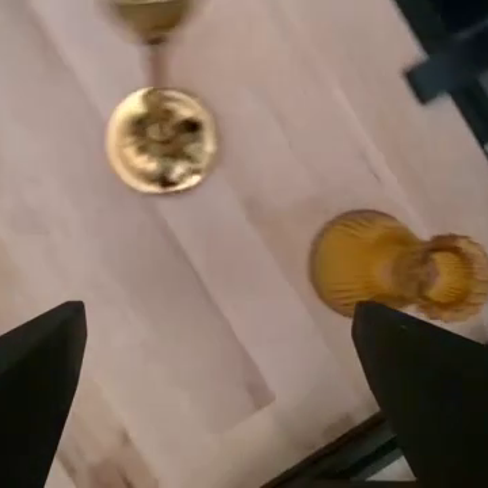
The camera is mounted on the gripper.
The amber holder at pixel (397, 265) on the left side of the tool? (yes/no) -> no
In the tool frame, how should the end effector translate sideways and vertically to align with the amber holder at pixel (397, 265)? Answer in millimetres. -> 93 mm right / 25 mm down
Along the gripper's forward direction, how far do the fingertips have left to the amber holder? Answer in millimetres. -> 101 mm
